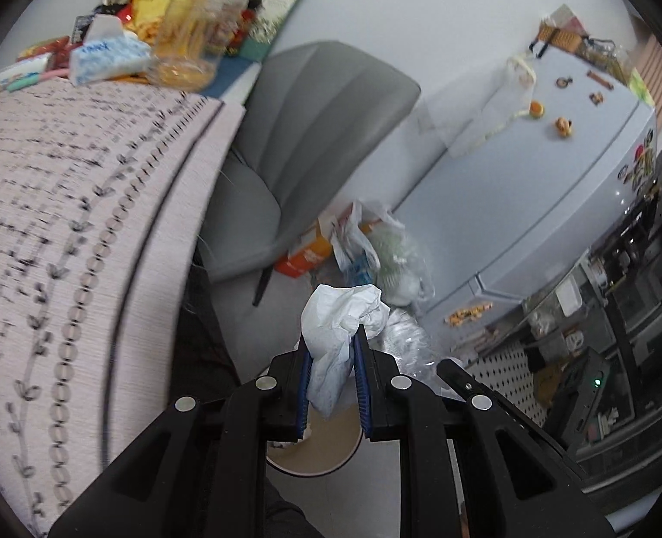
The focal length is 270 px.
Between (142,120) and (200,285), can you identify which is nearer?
(142,120)

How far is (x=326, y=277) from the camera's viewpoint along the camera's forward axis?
1087mm

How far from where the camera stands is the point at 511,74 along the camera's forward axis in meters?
0.58

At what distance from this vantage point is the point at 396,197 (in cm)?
112.8

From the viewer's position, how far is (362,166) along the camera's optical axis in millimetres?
975

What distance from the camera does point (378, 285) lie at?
2.870 ft

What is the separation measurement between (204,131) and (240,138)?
20.20 inches

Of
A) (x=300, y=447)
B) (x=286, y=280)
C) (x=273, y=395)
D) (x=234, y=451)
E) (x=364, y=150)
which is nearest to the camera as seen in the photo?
(x=234, y=451)

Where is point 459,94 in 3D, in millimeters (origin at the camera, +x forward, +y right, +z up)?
(703, 451, 608)

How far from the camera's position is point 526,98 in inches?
21.46

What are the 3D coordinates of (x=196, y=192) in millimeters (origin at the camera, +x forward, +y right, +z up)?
(199, -114, 65)

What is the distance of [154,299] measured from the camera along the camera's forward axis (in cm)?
13.4

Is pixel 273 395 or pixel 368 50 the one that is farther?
pixel 368 50

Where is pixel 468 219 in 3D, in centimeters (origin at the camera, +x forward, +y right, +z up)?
(79.3, 45.9, 16.2)

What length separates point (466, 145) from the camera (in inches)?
28.47

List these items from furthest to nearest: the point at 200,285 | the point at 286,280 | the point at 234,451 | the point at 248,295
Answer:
the point at 286,280, the point at 248,295, the point at 200,285, the point at 234,451

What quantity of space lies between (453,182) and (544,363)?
7.075ft

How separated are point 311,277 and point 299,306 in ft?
0.52

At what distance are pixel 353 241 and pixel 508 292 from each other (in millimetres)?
595

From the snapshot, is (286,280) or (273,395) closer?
(273,395)

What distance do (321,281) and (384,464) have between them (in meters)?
0.84

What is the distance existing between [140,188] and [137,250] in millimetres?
63

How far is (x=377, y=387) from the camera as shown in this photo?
78 millimetres
